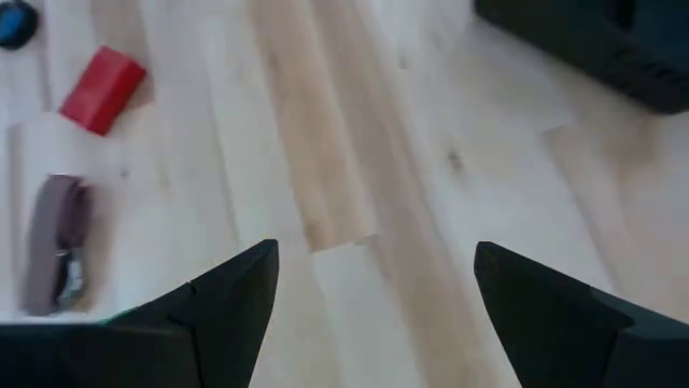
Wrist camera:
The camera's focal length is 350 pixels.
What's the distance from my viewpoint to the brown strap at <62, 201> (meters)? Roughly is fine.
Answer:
about 0.23 meters
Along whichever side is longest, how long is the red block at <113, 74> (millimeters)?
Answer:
about 60 millimeters
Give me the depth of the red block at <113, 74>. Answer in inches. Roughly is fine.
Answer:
about 10 inches
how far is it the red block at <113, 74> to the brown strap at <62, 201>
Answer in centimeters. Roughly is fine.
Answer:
about 10 centimeters
